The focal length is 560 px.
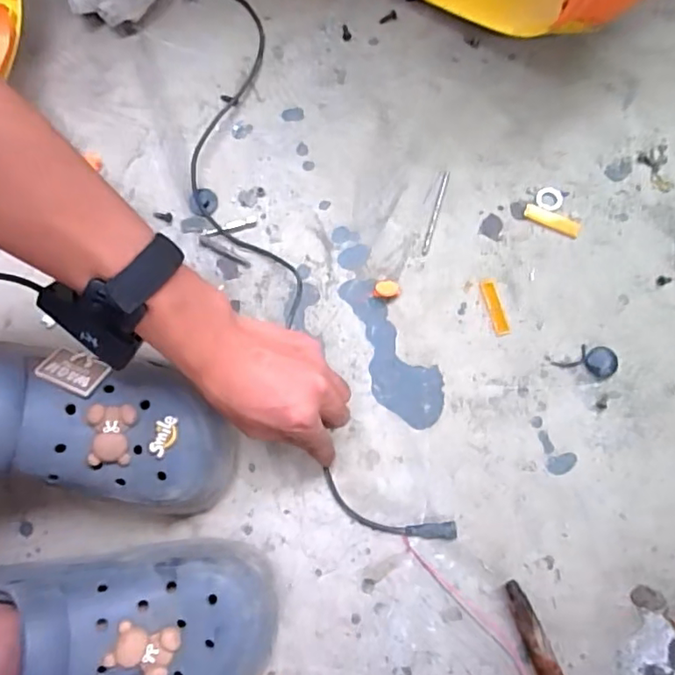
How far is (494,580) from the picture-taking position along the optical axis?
43.3 centimetres

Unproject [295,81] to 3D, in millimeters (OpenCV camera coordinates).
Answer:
(-39, -238, 518)

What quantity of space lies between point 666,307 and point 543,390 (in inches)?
5.03

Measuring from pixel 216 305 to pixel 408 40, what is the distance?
0.340 metres

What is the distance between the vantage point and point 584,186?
0.493 m

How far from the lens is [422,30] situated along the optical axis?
0.528m

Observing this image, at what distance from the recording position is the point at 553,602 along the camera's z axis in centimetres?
43.1

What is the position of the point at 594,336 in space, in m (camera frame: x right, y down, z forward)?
(0.213, -0.001, 0.468)

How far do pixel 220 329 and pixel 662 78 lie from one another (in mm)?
460

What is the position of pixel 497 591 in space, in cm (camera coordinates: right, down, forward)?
(12.2, 19.3, 43.1)

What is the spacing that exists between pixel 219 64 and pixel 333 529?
0.428m

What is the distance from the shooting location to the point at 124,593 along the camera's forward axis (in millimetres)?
378

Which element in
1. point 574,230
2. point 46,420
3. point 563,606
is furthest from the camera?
point 574,230

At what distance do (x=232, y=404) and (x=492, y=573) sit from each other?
0.791 ft

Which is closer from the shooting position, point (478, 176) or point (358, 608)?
point (358, 608)

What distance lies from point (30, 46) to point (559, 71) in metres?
0.500

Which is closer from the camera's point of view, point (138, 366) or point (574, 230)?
point (138, 366)

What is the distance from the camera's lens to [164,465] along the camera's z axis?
40.1 cm

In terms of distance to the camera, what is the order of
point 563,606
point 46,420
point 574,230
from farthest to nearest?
point 574,230
point 563,606
point 46,420

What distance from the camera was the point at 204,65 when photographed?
52.3 cm

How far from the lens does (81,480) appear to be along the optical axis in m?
0.397

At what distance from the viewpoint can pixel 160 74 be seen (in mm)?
522

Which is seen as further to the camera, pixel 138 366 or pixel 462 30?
pixel 462 30
